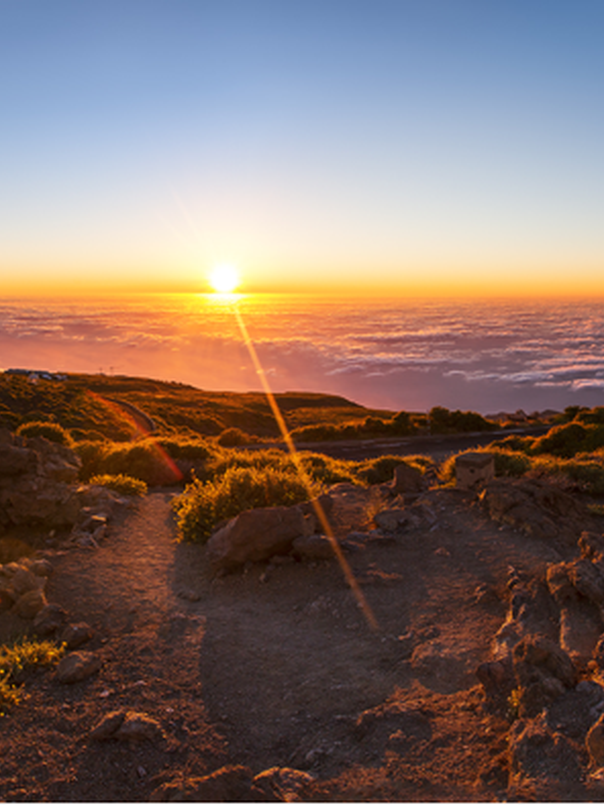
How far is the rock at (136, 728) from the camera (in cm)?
554.7
